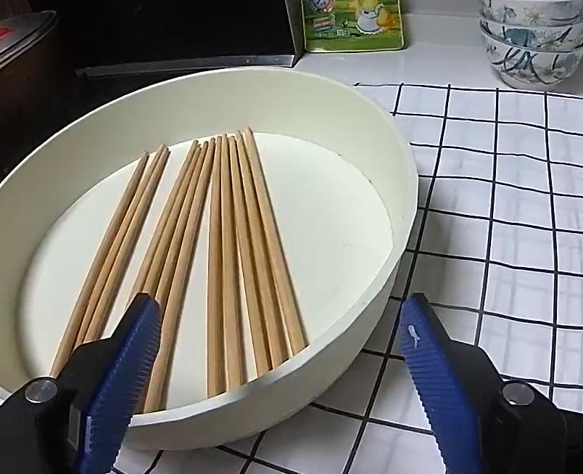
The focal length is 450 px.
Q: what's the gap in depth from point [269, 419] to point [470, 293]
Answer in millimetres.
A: 69 millimetres
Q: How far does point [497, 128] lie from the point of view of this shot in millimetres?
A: 347 millimetres
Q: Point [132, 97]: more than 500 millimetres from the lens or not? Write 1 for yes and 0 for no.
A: 0
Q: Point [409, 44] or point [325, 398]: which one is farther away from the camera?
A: point [409, 44]
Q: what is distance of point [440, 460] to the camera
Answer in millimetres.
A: 186 millimetres
